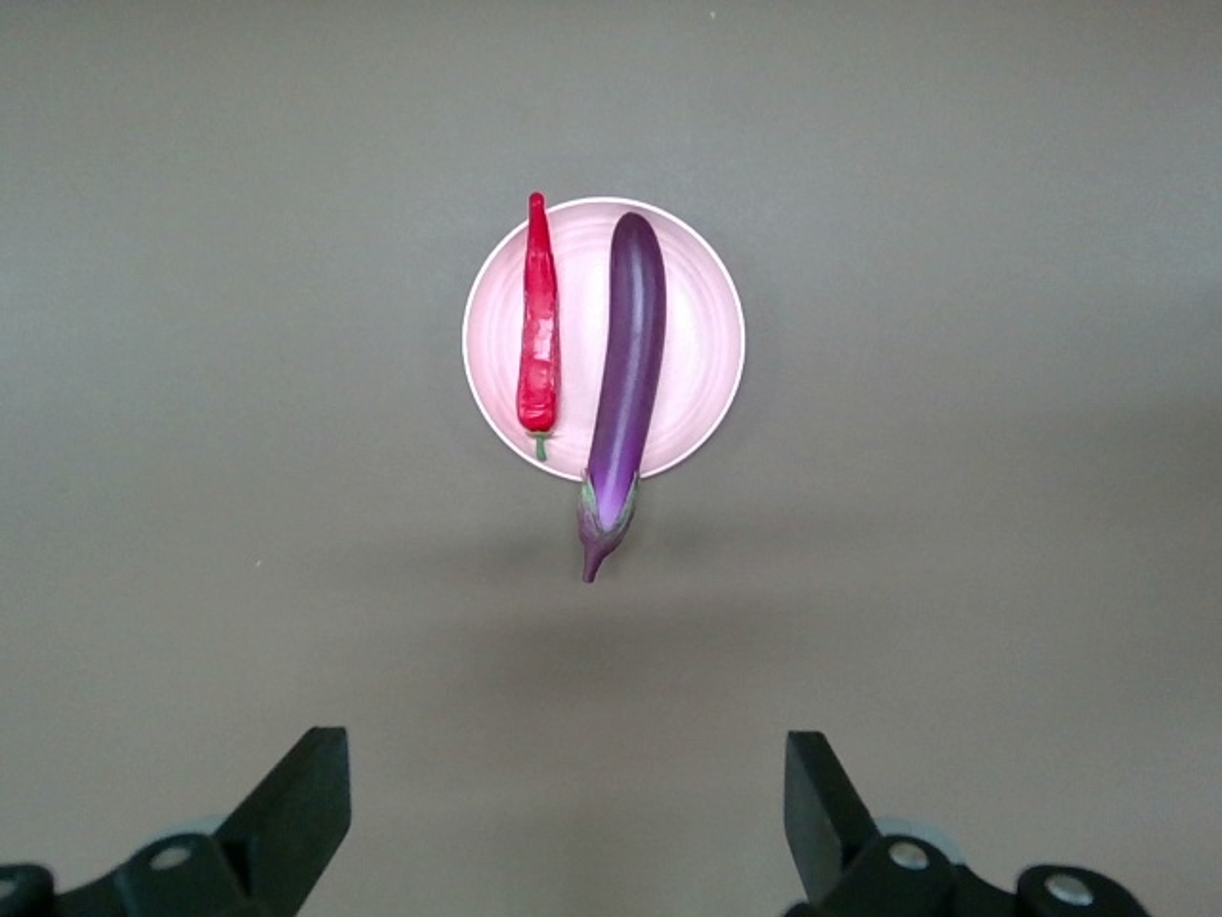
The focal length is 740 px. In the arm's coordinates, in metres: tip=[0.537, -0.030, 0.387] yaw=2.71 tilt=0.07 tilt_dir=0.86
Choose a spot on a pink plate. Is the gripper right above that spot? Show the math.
Pink plate: pixel (707, 342)
Spot straight below the gripper: (611, 483)
Offset right in the picture ≈ 0.069 m
Offset up in the picture ≈ 0.090 m
Picture right, in the arm's axes = (cos(yaw), sin(yaw)) = (cos(2.71), sin(2.71)) = (-0.908, 0.418)
Picture up, in the arm's axes = (-sin(yaw), cos(yaw)) = (-0.418, -0.908)
Move = offset right * picture right + offset up * picture up = 0.069 * (-0.908, 0.418) + 0.090 * (-0.418, -0.908) = (-0.100, -0.053) m
Target = tip + move = (0.537, -0.030) + (-0.100, -0.053) = (0.437, -0.083) m
Length of the move = sqrt((-0.100)^2 + (-0.053)^2) = 0.113 m
Lined up (within 0.02 m)? 0.113 >= 0.02, so no
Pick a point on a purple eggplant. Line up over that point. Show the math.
Purple eggplant: pixel (638, 272)
Spot straight below the gripper: (611, 483)
Offset right in the picture ≈ 0.020 m
Offset up in the picture ≈ 0.135 m
Picture right, in the arm's axes = (cos(yaw), sin(yaw)) = (cos(2.71), sin(2.71)) = (-0.908, 0.418)
Picture up, in the arm's axes = (-sin(yaw), cos(yaw)) = (-0.418, -0.908)
Move = offset right * picture right + offset up * picture up = 0.020 * (-0.908, 0.418) + 0.135 * (-0.418, -0.908) = (-0.075, -0.114) m
Target = tip + move = (0.537, -0.030) + (-0.075, -0.114) = (0.462, -0.144) m
Length of the move = sqrt((-0.075)^2 + (-0.114)^2) = 0.136 m
Lined up already (within 0.02 m)? 0.136 >= 0.02, so no
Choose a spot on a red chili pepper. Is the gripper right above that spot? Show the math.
Red chili pepper: pixel (541, 329)
Spot straight below the gripper: (611, 483)
Offset right in the picture ≈ -0.047 m
Offset up in the picture ≈ 0.102 m
Picture right, in the arm's axes = (cos(yaw), sin(yaw)) = (cos(2.71), sin(2.71)) = (-0.908, 0.418)
Picture up, in the arm's axes = (-sin(yaw), cos(yaw)) = (-0.418, -0.908)
Move = offset right * picture right + offset up * picture up = -0.047 * (-0.908, 0.418) + 0.102 * (-0.418, -0.908) = (0.000, -0.112) m
Target = tip + move = (0.537, -0.030) + (0.000, -0.112) = (0.537, -0.142) m
Length of the move = sqrt(0.000^2 + (-0.112)^2) = 0.112 m
Lined up (within 0.02 m)? 0.112 >= 0.02, so no
